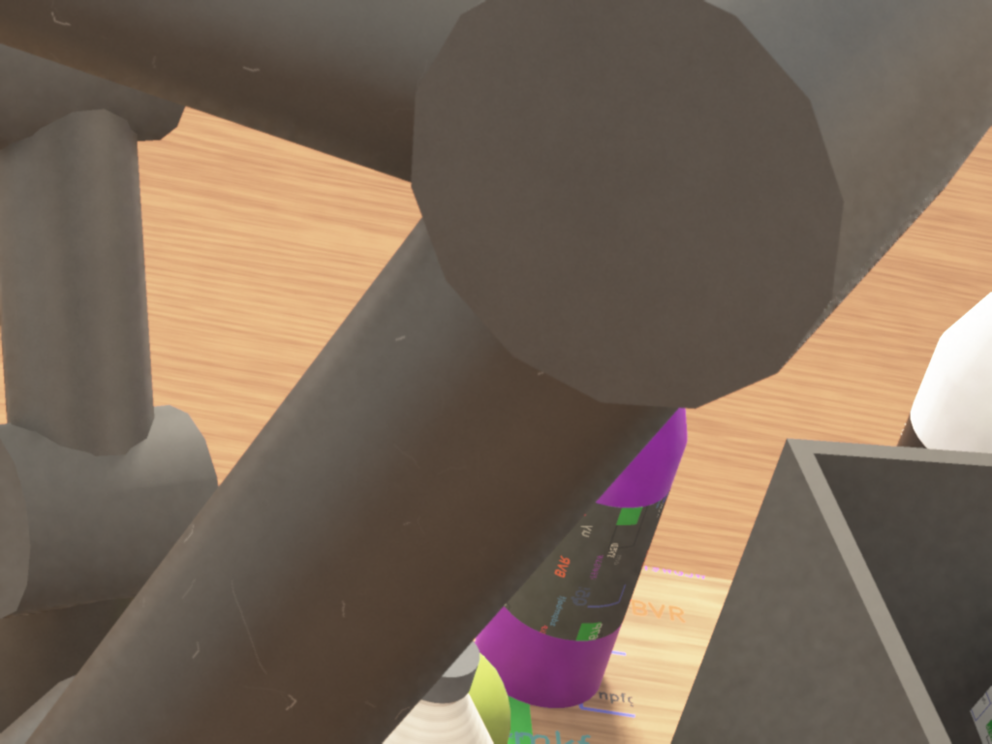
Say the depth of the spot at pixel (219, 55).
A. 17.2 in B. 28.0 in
B.
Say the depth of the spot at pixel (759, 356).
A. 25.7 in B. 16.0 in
A.
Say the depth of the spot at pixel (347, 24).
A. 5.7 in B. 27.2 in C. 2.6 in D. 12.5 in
B.
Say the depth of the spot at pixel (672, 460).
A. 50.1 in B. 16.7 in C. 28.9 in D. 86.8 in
A.
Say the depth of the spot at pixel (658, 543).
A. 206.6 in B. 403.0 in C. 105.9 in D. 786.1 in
C.
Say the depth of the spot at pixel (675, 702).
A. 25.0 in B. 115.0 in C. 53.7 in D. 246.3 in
C.
